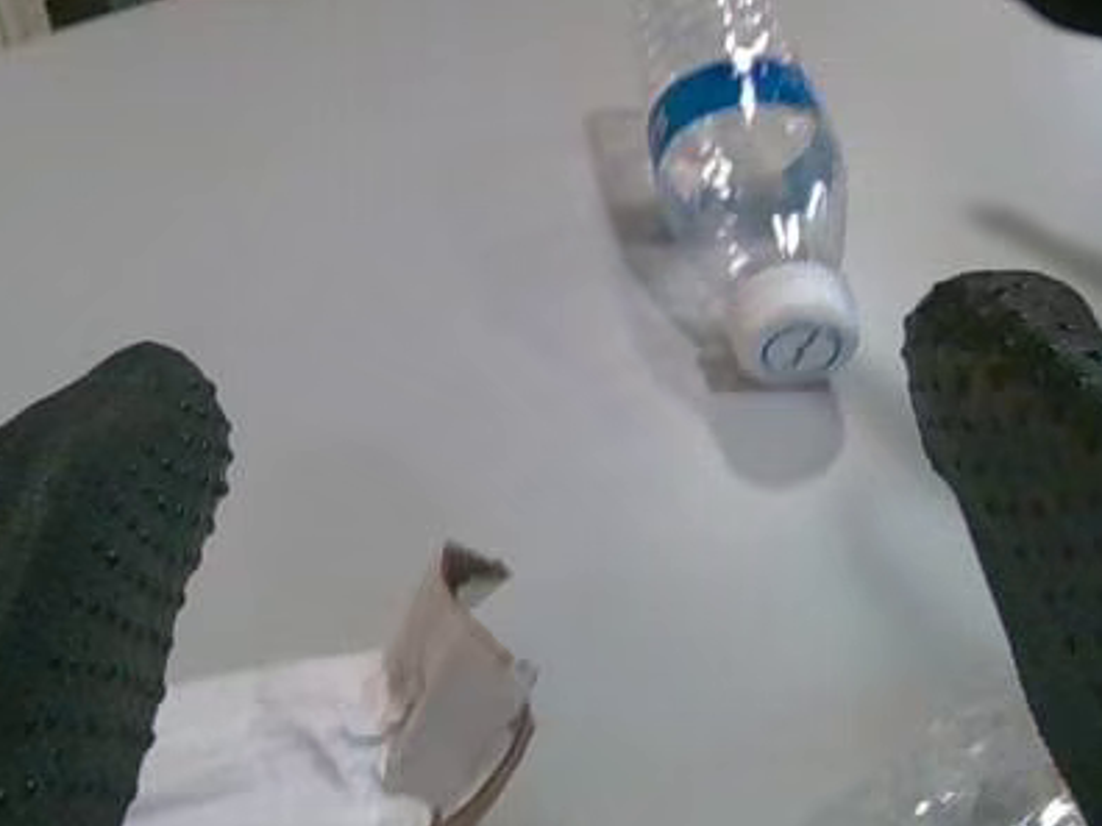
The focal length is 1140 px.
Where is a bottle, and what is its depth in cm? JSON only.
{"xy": [744, 157], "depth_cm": 30.9}
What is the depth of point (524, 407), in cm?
29.7
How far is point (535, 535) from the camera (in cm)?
26.1
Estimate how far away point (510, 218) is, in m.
0.371
